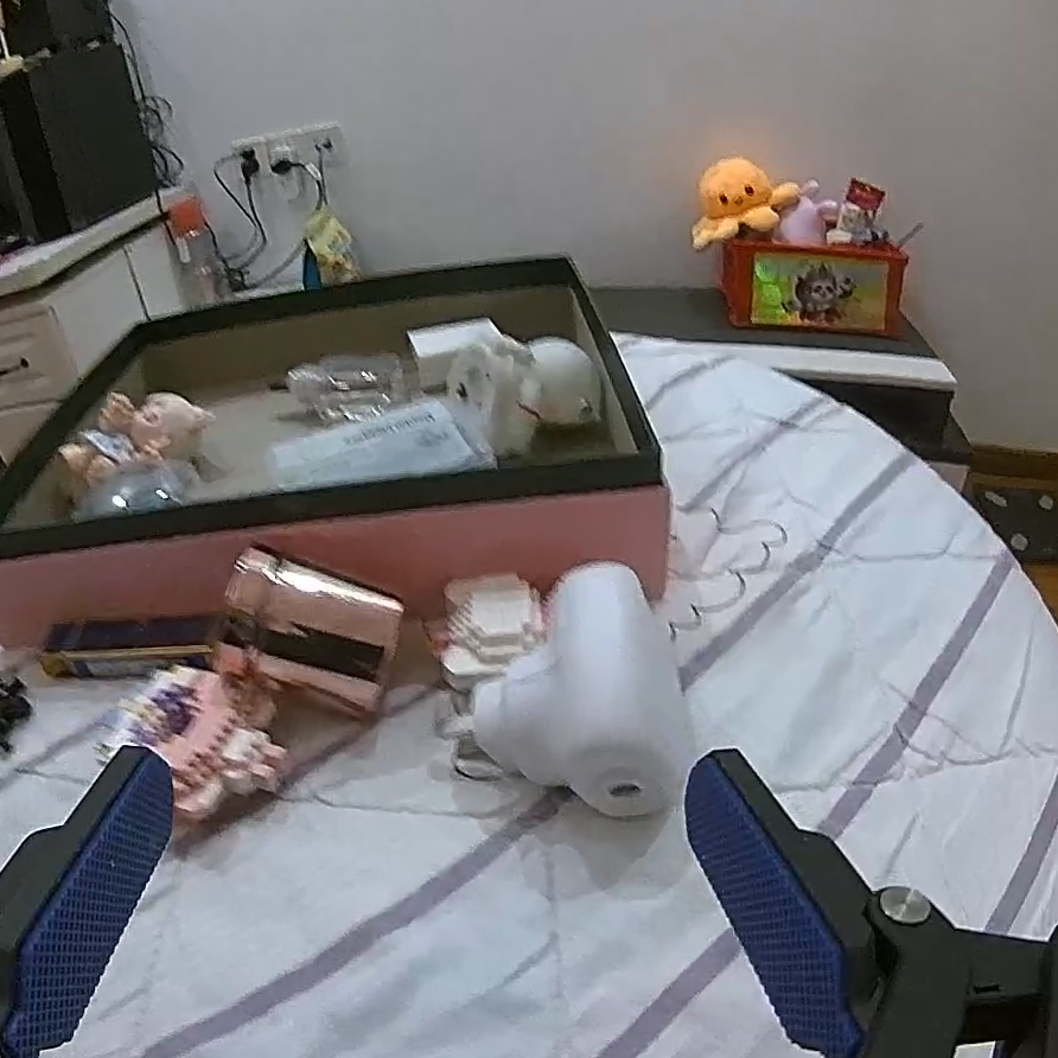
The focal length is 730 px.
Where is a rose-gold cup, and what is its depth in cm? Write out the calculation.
Pixel: (297, 626)
Endpoints: (224, 606), (392, 658)
Size in the image = sqrt((392 - 224)**2 + (658 - 606)**2) = 176 px
Real size ~ 5.3 cm
Distance = focal length * real size / size in the image = 730 * 5.3 / 176 = 22.0 cm
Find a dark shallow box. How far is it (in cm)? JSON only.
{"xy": [580, 497], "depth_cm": 23.0}
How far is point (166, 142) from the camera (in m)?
1.349
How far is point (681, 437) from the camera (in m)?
0.329
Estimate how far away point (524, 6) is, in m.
1.044
